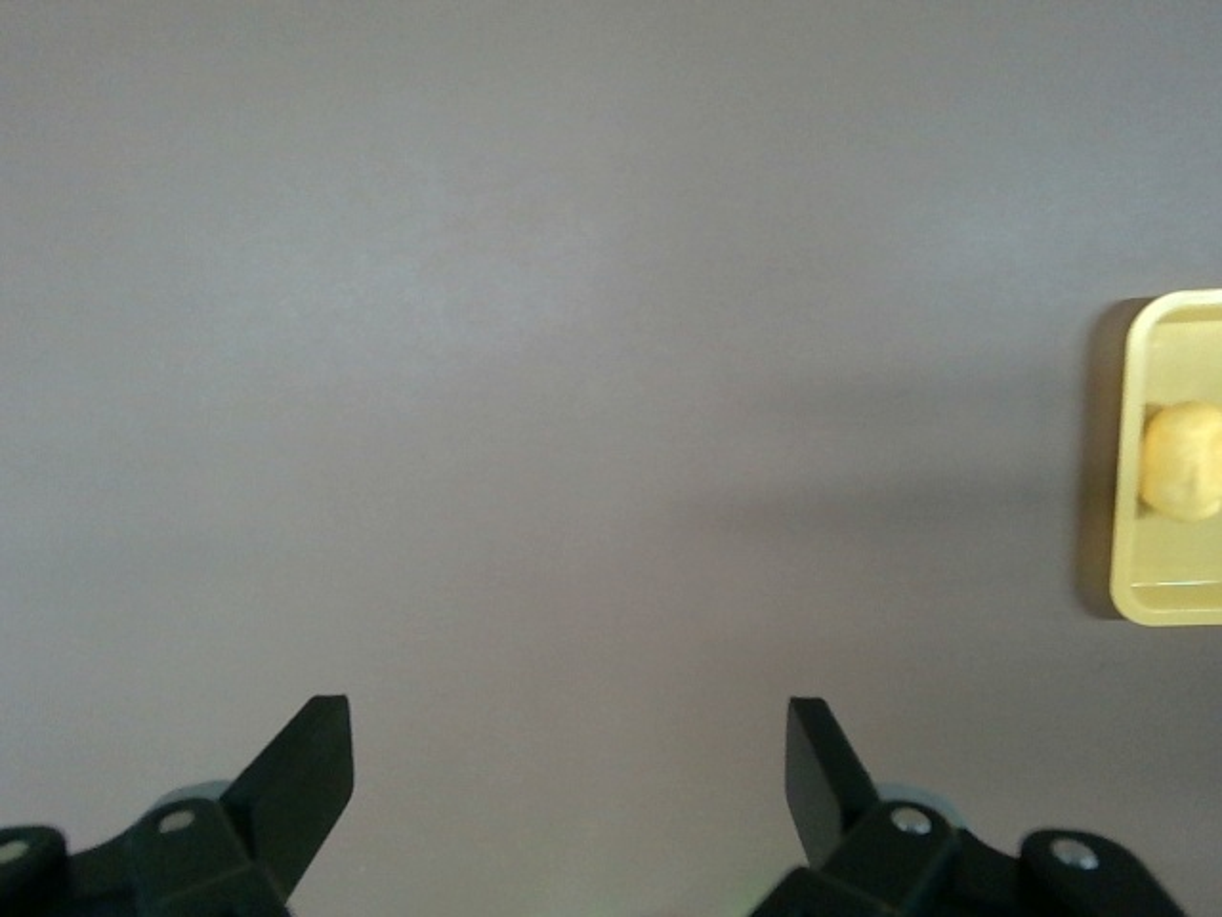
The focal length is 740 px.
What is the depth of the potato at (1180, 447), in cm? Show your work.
Physical size ~ 9.0 cm
Opposite edges: (1180, 404), (1180, 520)
Size in pixels = 520 - 404 = 116 px
Depth = focal length * physical size / size in pixels = 740 * 9.0 / 116 = 57.4 cm
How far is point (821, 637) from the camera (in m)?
0.626
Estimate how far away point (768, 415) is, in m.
0.601
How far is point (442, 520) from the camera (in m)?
0.635
